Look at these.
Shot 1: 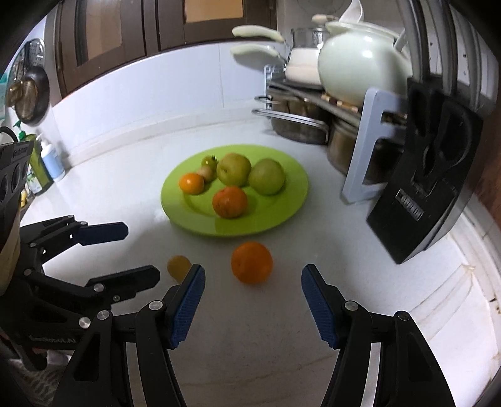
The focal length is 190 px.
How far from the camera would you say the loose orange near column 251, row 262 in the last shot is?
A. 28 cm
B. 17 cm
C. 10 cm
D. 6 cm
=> B.
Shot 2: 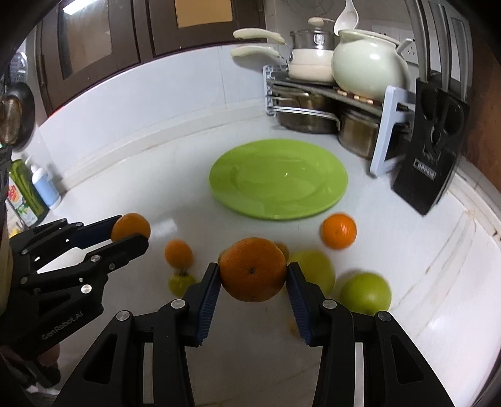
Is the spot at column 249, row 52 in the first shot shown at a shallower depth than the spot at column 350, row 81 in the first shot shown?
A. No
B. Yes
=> A.
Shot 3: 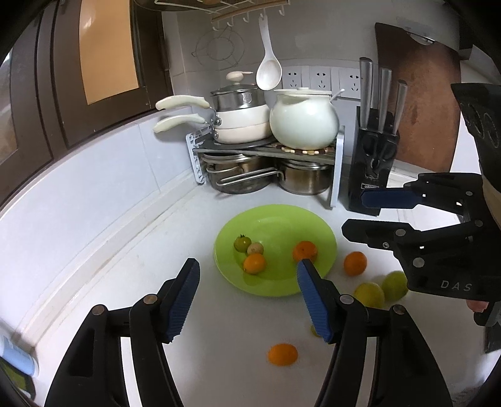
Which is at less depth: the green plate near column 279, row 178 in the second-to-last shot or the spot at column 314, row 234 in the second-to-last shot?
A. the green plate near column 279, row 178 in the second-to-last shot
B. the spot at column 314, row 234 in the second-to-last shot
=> B.
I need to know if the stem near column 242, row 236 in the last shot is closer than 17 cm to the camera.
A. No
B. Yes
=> A.
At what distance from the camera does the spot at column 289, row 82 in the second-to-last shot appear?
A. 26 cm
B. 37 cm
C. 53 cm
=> B.
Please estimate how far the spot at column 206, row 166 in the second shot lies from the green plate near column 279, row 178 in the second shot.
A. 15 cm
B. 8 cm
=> A.
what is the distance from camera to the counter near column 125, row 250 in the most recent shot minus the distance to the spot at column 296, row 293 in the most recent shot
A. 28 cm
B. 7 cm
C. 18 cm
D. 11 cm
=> D.
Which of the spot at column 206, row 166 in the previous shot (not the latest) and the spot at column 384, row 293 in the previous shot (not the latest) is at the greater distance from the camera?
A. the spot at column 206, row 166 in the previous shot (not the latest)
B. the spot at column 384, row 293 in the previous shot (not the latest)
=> A.
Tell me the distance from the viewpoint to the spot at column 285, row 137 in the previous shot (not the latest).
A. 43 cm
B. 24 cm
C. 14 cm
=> A.
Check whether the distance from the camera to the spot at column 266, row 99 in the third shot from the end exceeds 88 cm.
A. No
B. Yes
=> A.
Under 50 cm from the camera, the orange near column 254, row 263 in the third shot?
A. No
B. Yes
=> B.
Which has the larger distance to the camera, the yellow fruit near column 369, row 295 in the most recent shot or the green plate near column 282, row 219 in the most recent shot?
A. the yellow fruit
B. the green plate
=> B.
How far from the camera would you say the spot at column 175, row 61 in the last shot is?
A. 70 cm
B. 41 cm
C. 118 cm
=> B.
